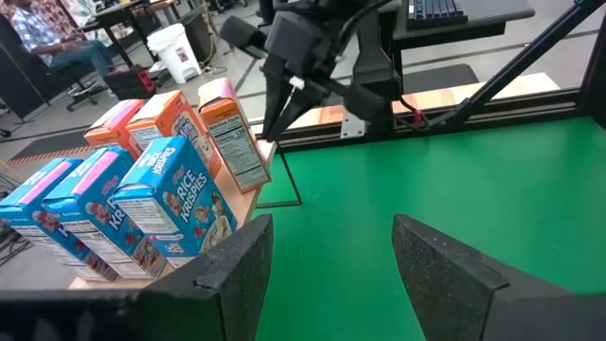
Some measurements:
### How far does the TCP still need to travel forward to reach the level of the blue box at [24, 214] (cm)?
Approx. 13.7 centimeters.

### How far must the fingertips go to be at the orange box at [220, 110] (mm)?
250 millimeters, roughly.

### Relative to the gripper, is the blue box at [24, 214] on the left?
yes

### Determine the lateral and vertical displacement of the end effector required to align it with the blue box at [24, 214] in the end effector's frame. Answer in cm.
The gripper should go 25.5 centimeters left and 6.8 centimeters down.

